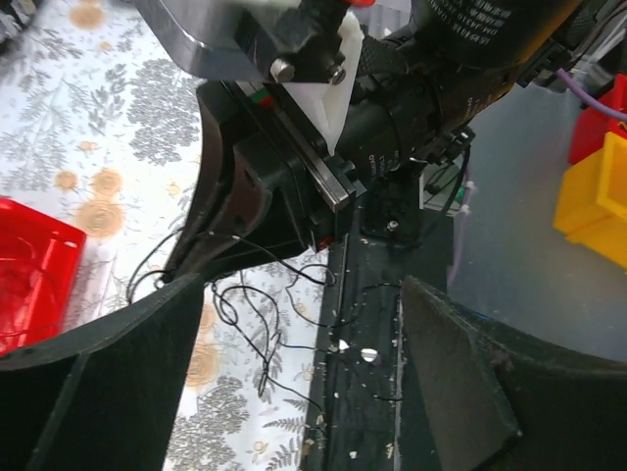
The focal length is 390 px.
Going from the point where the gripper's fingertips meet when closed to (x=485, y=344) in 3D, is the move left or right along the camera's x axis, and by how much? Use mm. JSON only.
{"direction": "right", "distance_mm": 41}

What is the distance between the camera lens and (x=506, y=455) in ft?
0.25

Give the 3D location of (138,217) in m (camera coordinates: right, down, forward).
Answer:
(-0.169, -0.022, 0.387)

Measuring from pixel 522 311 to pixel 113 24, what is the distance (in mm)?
605

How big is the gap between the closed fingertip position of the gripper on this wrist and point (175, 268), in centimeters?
9.3

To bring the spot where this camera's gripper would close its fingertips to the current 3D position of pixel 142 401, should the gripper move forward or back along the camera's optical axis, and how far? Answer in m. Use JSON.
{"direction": "back", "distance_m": 0.052}

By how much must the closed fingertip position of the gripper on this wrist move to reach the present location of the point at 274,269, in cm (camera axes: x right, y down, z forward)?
(-3.0, 1.3, 24.6)

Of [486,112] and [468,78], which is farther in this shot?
[486,112]

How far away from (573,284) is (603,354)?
8.4cm

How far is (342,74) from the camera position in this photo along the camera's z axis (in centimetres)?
10.8

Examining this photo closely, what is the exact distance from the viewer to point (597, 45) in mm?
605

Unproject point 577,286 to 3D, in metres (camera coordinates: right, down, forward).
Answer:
(0.333, 0.058, 0.466)

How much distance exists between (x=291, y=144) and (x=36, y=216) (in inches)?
10.64

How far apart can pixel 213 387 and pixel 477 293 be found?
0.30 m

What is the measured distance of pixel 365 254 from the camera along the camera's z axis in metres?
0.43

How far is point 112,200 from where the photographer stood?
389mm

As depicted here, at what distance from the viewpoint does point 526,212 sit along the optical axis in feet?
1.62

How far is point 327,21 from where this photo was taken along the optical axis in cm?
9.1

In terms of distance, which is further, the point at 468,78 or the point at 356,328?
the point at 356,328

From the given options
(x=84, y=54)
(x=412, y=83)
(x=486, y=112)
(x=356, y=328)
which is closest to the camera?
(x=412, y=83)

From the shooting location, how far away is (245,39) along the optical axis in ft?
0.29

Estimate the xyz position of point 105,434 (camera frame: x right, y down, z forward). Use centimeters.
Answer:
(-4.2, 4.1, 7.9)

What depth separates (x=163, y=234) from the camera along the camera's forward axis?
0.39 metres

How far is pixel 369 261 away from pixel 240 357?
6.70 inches

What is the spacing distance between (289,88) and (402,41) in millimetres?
64

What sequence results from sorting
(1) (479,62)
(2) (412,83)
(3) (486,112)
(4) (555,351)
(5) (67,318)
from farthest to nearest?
(3) (486,112) > (5) (67,318) > (2) (412,83) > (1) (479,62) > (4) (555,351)

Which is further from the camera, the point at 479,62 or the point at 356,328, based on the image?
the point at 356,328
